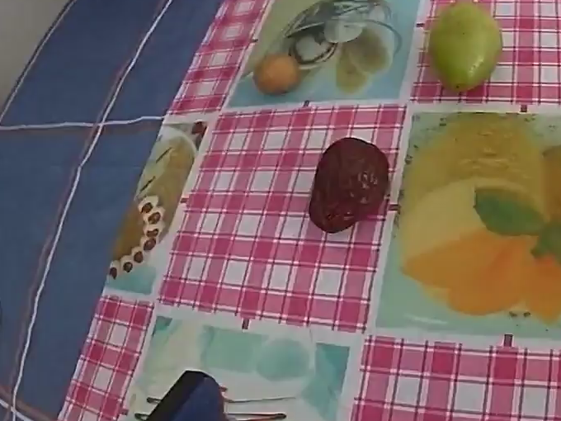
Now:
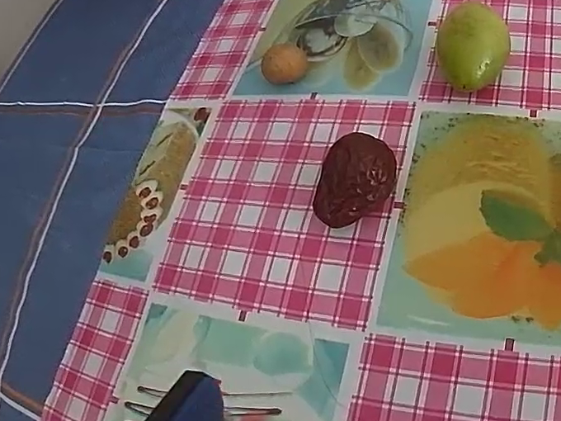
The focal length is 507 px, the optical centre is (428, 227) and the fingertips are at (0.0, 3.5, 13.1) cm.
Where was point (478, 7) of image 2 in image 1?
[466, 5]
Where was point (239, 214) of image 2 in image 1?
[238, 224]
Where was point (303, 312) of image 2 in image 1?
[303, 317]
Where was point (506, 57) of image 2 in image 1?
[498, 53]
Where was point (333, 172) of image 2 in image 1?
[326, 177]
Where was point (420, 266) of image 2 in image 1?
[416, 265]
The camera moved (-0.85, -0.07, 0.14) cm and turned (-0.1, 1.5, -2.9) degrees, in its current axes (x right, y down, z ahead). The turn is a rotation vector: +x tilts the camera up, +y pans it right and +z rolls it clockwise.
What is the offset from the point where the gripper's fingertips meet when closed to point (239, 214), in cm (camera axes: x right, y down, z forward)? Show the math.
Match in image 1: (238, 224)
Lens distortion: small
With the camera's turn undone = (238, 224) rotated by (0.1, -1.5, 2.9) degrees = (223, 213)
Parallax in x = 223 - 239 = -16 px
Pixels from centre = 223 - 428 = -205 px
Depth = (focal length * move right - pixels from centre * move ahead) / parallax = (507 * (-0.85) - (-205) * 0.14) / (-16) = (-430.95 - (-28.7)) / (-16) = -402.25 / (-16) = 25.1 cm
Right of the camera ≈ -9.8 cm
Down from the camera ≈ -0.7 cm
From the fingertips = (right, down, depth) - fingertips = (-9.8, -0.7, 25.1) - (0.0, 3.5, 13.1) = (-9.8, -4.2, 12.0) cm
Between the fingers? no
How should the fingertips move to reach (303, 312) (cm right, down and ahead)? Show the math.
Match in image 1: (303, 317)
Lens distortion: small
With the camera's turn undone = (303, 317) rotated by (0.1, -1.5, 2.9) degrees = (284, 310)
Parallax in x = 284 - 303 = -19 px
Pixels from centre = 284 - 428 = -144 px
Depth = (focal length * move right - pixels from centre * move ahead) / parallax = (507 * (-0.85) - (-144) * 0.14) / (-19) = (-430.95 - (-20.16)) / (-19) = -410.79 / (-19) = 21.6 cm
Right of the camera ≈ -5.5 cm
Down from the camera ≈ 3.7 cm
From the fingertips = (right, down, depth) - fingertips = (-5.5, 3.7, 21.6) - (0.0, 3.5, 13.1) = (-5.5, 0.2, 8.5) cm
Between the fingers? no
